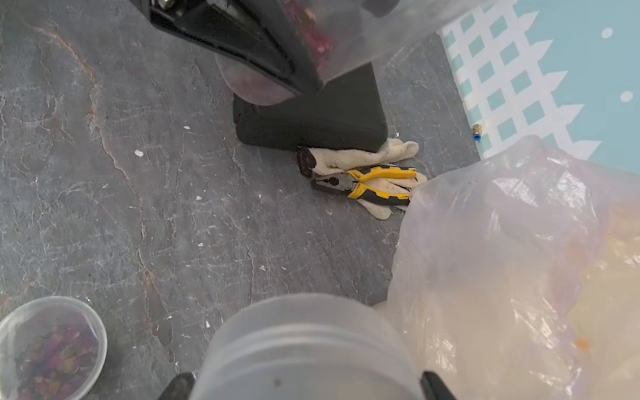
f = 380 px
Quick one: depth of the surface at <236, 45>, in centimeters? 15.1 cm.
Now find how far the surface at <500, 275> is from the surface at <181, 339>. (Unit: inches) 10.8 in.
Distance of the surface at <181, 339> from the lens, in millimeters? 337 mm.
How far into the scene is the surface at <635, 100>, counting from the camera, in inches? 21.1 in.
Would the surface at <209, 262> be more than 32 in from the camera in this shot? Nope.
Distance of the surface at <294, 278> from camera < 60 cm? Yep.
